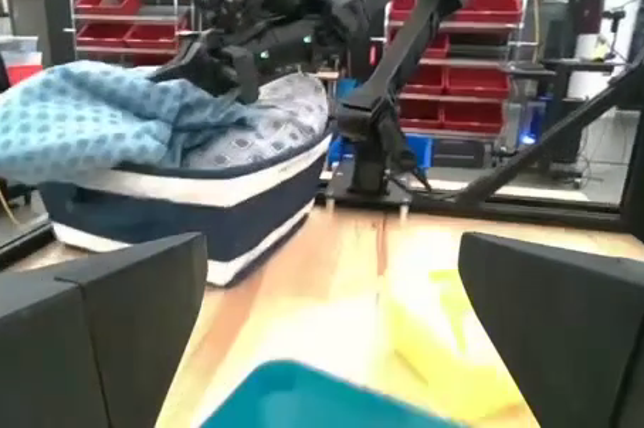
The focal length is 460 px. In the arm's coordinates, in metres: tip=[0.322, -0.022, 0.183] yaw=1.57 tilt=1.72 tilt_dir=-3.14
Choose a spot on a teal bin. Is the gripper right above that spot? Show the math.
Teal bin: at (290, 397)
Going straight down, the gripper lands: below the image
Error right in the image ≈ -0.008 m
Error up in the image ≈ 0.121 m
Image right, in the arm's axes = (cos(yaw), sin(yaw)) = (cos(1.57), sin(1.57)) = (0.001, 1.000)
Image up, in the arm's axes = (-sin(yaw), cos(yaw)) = (-1.000, 0.001)
Move = error right × image right + error up × image up = -0.008 × (0.001, 1.000) + 0.121 × (-1.000, 0.001) = (-0.121, -0.008) m
New position = tip + move = (0.322, -0.022) + (-0.121, -0.008) = (0.201, -0.030) m
Distance to move = √((-0.121)² + (-0.008)²) = 0.121 m
Lined up (within 0.02 m)? 0.121 ≥ 0.02, so no
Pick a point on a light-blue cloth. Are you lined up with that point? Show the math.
Light-blue cloth: at (88, 118)
Going straight down, the gripper lands: below the image
Error right in the image ≈ -0.203 m
Error up in the image ≈ 0.323 m
Image right, in the arm's axes = (cos(yaw), sin(yaw)) = (cos(1.57), sin(1.57)) = (0.001, 1.000)
Image up, in the arm's axes = (-sin(yaw), cos(yaw)) = (-1.000, 0.001)
Move = error right × image right + error up × image up = -0.203 × (0.001, 1.000) + 0.323 × (-1.000, 0.001) = (-0.323, -0.203) m
New position = tip + move = (0.322, -0.022) + (-0.323, -0.203) = (-0.001, -0.225) m
Distance to move = √((-0.323)² + (-0.203)²) = 0.381 m
Lined up (within 0.02 m)? 0.381 ≥ 0.02, so no
